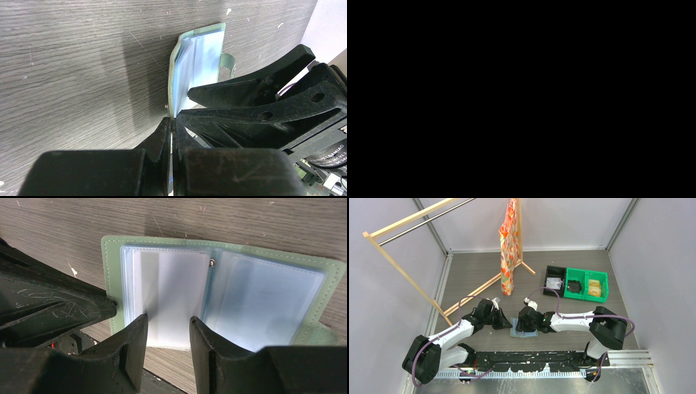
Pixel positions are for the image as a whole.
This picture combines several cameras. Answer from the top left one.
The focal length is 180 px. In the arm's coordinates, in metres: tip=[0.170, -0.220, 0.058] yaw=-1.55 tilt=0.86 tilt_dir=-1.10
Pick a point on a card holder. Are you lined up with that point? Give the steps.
Card holder: pixel (200, 57)
Spot straight below the gripper: (137, 100)
Offset right in the picture: about 0.088 m
Offset up in the picture: about 0.027 m
Picture right, in the arm's axes = (cos(yaw), sin(yaw)) = (cos(-1.55), sin(-1.55)) = (0.021, -1.000)
Picture up, in the arm's axes = (-sin(yaw), cos(yaw)) = (1.000, 0.021)
Move = offset right * picture right + offset up * picture up = 0.088 * (0.021, -1.000) + 0.027 * (1.000, 0.021) = (0.029, -0.087) m
New position = tip + move = (0.170, -0.220) + (0.029, -0.087) = (0.199, -0.307) m
Distance to move = sqrt(0.029^2 + (-0.087)^2) = 0.092 m
Lined up (within 0.02 m)? 0.092 >= 0.02, so no
